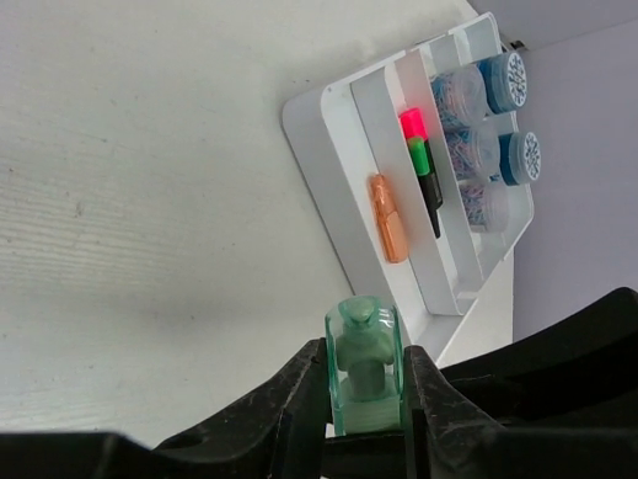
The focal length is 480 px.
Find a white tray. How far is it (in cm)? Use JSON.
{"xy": [342, 129], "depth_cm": 41.7}
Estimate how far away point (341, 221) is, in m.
0.391
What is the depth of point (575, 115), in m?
0.748
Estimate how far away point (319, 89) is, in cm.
34.5
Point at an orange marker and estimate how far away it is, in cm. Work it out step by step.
Pixel: (389, 222)
Opposite edges: (377, 174), (399, 262)
Size in the image = √((399 - 377)² + (262 - 174)²) = 91 px
Real size ≈ 8.4 cm
Distance from the camera = focal length × real size / size in the image = 480 × 8.4 / 91 = 44.3 cm
